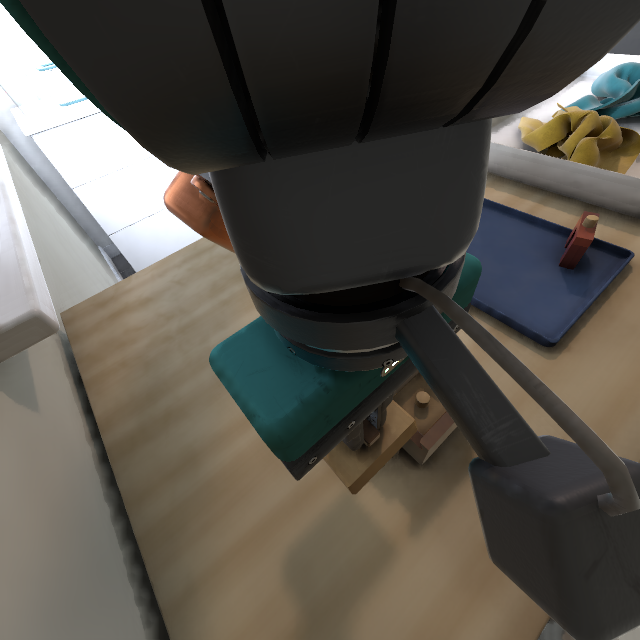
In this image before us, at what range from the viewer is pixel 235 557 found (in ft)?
0.79

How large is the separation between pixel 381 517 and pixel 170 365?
0.28m

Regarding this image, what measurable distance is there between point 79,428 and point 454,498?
37.1 cm

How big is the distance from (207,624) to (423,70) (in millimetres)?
318

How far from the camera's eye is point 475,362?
2.86 inches

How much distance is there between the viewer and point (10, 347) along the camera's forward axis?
0.26 metres

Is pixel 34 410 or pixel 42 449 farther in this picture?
pixel 34 410

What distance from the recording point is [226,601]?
0.737ft

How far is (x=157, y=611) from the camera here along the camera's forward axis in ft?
0.82

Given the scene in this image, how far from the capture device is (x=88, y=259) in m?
1.19

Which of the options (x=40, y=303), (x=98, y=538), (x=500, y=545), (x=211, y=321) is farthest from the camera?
(x=211, y=321)

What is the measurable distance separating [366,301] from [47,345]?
470 millimetres

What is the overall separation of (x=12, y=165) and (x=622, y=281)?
1624 mm

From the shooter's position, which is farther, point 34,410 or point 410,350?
point 34,410

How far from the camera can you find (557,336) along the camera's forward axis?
31.2cm

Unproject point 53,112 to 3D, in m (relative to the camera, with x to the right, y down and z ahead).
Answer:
(-1.053, -0.820, 1.223)

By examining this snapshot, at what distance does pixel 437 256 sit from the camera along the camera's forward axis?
0.07 metres

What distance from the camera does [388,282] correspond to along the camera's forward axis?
76mm

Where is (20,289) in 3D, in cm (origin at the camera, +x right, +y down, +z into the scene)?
(-26.8, -2.7, 27.7)

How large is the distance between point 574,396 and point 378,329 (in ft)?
1.01

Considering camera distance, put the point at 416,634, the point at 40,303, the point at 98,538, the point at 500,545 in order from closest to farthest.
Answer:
the point at 500,545 < the point at 416,634 < the point at 98,538 < the point at 40,303

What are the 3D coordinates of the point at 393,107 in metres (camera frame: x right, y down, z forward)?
(0.011, -0.031, 0.045)

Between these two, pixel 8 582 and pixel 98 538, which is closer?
pixel 8 582
